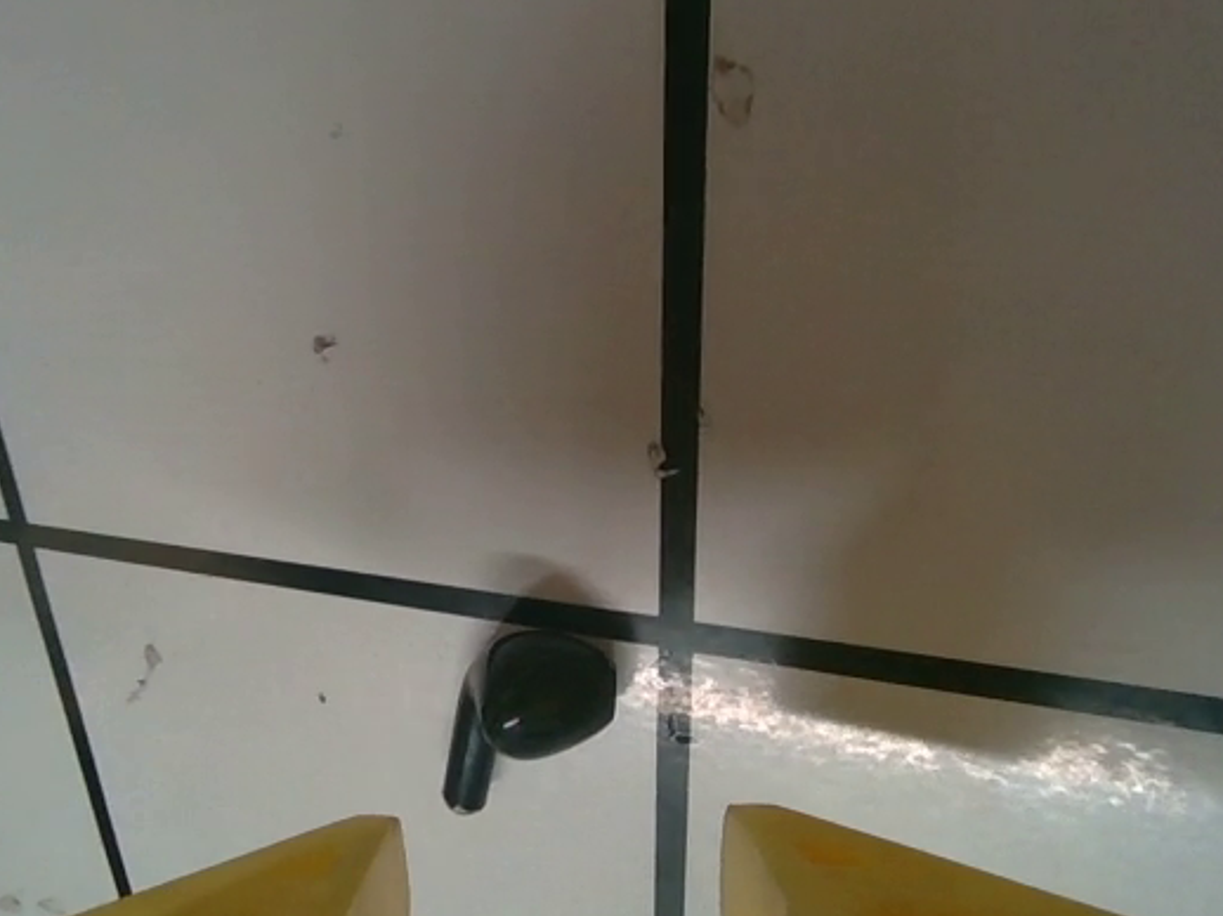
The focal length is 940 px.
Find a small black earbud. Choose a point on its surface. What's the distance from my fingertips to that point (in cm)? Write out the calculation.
Where the fingertips would meet: pixel (560, 861), depth ≈ 9.3 cm
Small black earbud: pixel (537, 695), depth ≈ 10.7 cm
Ahead = object depth - fingertip depth = 10.7 - 9.3 = 1.4 cm
Right of the fingertips ≈ -0.2 cm
Down from the fingertips ≈ -1.4 cm
Total distance = √(ahead² + right² + down²) = √(1.4² + (-0.2)² + (-1.4)²) = 2.0 cm
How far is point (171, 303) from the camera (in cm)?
11.3
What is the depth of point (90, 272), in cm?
11.5
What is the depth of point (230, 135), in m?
0.101
